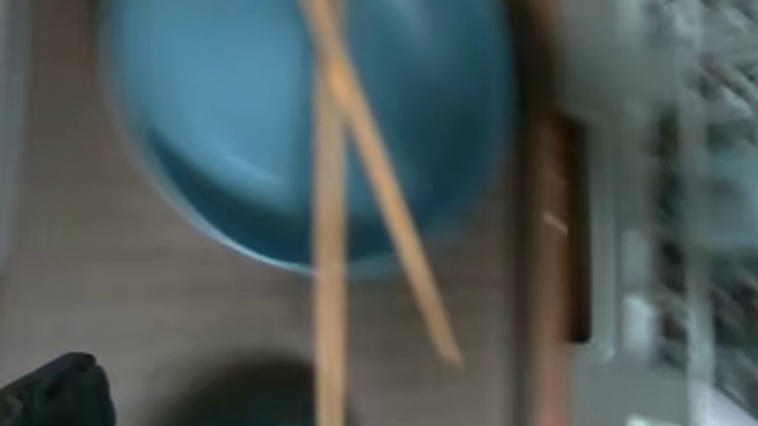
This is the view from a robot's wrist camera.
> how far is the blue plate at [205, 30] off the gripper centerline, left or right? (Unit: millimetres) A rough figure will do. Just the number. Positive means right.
-118
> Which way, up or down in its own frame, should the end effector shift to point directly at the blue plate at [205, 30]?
down
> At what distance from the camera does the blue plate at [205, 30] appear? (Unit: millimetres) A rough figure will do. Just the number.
355
